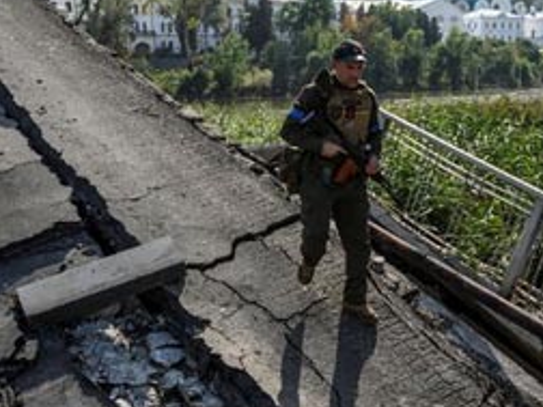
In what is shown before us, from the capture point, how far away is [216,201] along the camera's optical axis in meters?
6.20

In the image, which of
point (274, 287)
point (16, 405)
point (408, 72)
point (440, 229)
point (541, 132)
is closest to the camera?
point (16, 405)

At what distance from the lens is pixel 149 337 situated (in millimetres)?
4933

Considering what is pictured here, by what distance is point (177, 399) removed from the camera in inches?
180

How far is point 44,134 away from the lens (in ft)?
23.0

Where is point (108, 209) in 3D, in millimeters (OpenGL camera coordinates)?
(-1139, -54, -6007)

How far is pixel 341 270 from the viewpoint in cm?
547

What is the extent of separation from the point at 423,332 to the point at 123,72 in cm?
473

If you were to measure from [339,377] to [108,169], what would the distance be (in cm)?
281

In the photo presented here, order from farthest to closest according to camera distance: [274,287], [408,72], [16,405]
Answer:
[408,72] → [274,287] → [16,405]

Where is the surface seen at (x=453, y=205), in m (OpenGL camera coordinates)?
(1.63, -0.03, -7.56)

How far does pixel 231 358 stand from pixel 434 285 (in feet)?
5.84

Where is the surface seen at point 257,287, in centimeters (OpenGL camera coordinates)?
(-9, -53, -528)

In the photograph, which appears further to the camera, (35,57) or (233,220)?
(35,57)

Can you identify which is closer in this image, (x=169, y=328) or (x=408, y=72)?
(x=169, y=328)

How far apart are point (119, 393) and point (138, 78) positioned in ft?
14.7

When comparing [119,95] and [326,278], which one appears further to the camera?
[119,95]

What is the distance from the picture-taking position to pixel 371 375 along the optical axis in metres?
4.64

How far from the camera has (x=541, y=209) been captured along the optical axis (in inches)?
220

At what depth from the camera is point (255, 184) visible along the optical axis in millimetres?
6461

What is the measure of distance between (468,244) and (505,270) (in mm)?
1132

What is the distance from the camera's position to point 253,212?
6071mm

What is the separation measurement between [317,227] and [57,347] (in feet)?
5.46
